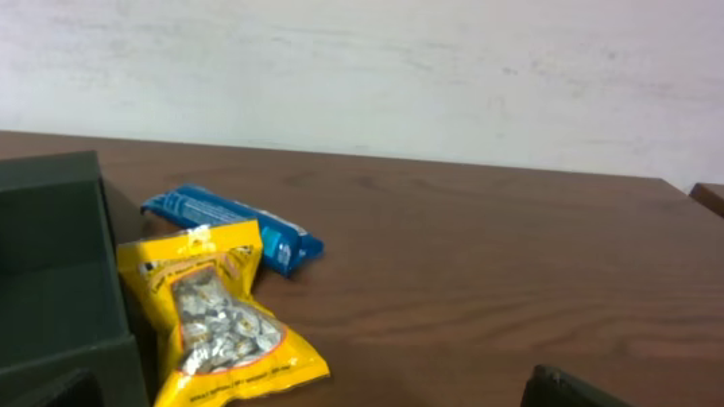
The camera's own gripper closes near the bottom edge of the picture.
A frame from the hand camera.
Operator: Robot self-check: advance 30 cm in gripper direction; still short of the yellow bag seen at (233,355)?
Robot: no
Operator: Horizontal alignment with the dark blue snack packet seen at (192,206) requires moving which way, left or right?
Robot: left
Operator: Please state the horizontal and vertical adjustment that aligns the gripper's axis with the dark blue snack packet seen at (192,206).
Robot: left 11.0 cm, down 6.9 cm
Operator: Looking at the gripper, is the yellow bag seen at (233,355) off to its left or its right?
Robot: left
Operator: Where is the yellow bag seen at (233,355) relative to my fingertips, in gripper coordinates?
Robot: left 4.7 cm, down 10.5 cm, forward 14.4 cm
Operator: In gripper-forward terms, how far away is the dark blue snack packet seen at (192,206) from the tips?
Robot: 30.9 cm
